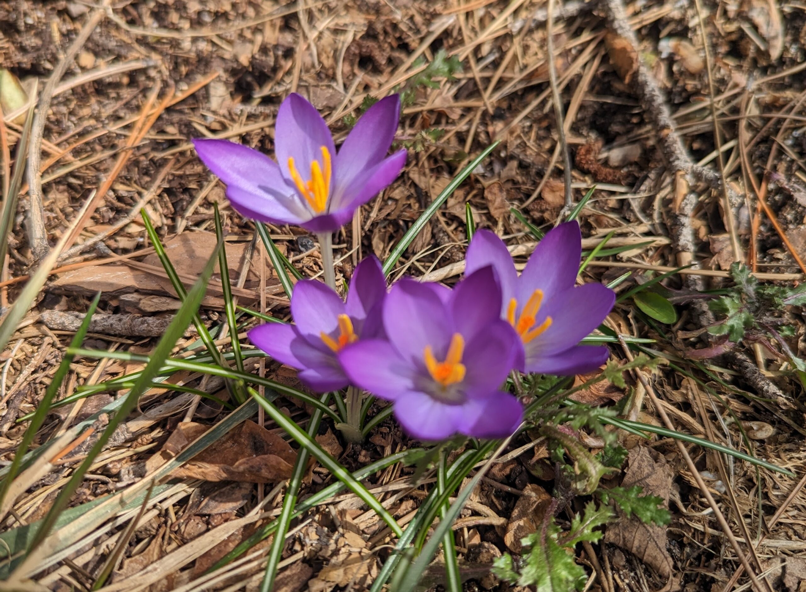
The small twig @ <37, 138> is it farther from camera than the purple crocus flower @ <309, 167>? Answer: yes
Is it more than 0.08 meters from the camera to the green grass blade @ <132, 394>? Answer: yes
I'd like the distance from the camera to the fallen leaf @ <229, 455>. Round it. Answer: about 21 centimeters
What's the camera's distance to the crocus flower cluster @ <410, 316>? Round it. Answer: about 17 centimeters
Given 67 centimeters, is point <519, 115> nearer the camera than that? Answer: yes
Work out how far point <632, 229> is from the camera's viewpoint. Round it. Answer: about 28 centimeters
